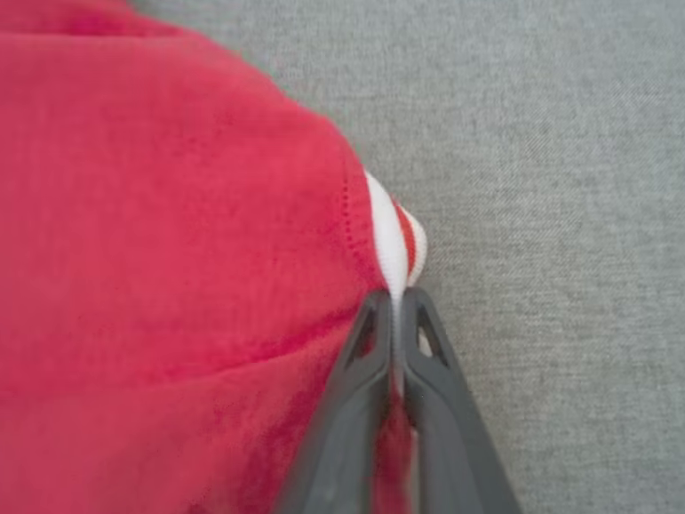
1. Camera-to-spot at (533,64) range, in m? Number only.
0.143
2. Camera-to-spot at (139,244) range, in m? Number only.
0.130
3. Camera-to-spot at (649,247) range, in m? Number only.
0.114
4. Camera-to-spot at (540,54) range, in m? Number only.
0.144
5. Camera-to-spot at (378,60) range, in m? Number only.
0.154
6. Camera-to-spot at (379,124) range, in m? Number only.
0.143
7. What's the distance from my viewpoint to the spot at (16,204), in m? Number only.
0.133
